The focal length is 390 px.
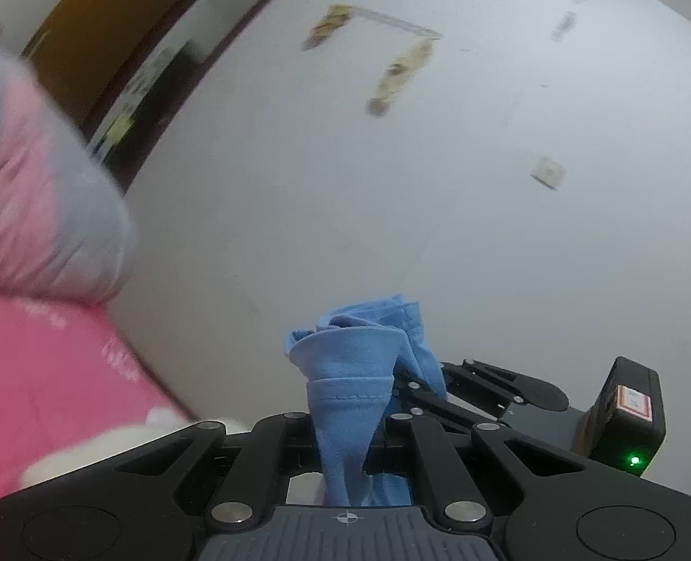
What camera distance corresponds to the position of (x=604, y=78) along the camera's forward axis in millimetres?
1097

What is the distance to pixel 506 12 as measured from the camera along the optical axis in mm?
1228

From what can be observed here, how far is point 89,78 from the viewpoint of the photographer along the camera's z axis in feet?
5.173

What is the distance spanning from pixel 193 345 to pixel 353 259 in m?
0.663

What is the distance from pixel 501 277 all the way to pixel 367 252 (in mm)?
422

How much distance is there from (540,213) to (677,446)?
0.938m

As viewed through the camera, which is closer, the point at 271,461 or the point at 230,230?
the point at 271,461

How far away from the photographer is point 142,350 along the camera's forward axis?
4.670 ft

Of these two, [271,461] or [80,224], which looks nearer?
[271,461]

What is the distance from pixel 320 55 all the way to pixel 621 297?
4.597ft

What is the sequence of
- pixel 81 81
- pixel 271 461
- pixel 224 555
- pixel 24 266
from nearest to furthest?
1. pixel 224 555
2. pixel 271 461
3. pixel 24 266
4. pixel 81 81

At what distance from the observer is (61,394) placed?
32.7cm

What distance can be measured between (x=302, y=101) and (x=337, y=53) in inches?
10.07

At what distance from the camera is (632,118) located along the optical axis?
105.6 centimetres

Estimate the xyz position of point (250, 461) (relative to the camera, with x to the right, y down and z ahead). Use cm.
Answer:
(-2.1, 4.0, 7.9)

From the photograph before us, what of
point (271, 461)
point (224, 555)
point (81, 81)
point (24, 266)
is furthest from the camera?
point (81, 81)

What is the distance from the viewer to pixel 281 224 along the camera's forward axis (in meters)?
1.329

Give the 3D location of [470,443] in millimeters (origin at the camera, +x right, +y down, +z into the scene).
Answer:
(32, 41, 92)

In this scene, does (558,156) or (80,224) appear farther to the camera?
(558,156)

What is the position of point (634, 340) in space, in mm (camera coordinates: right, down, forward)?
(904, 172, 988)

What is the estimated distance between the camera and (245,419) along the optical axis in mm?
1265

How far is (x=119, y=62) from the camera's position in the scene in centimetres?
172.3

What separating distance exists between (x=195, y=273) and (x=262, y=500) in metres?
1.436
